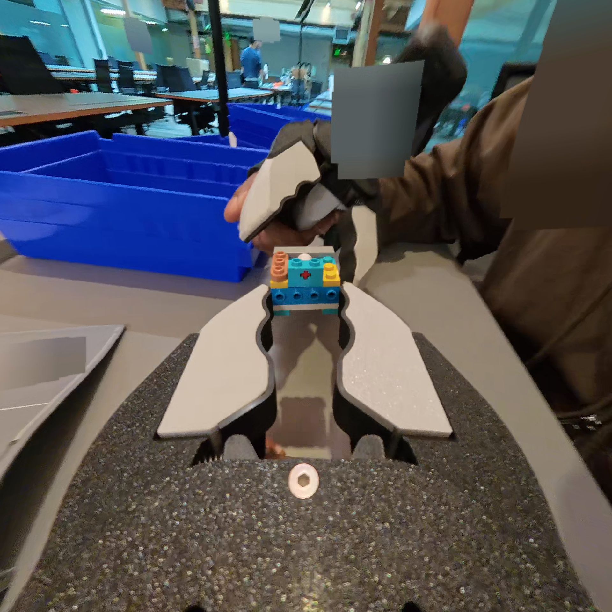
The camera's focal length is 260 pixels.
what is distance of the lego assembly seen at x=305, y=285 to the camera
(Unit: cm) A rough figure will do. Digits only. 12
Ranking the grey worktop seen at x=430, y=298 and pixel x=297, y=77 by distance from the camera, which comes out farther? pixel x=297, y=77
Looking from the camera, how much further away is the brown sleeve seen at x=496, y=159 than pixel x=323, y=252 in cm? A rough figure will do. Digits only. 17
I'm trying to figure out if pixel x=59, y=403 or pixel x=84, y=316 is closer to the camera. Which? pixel x=59, y=403
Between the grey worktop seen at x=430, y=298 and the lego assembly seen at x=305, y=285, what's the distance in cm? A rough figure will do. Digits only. 25
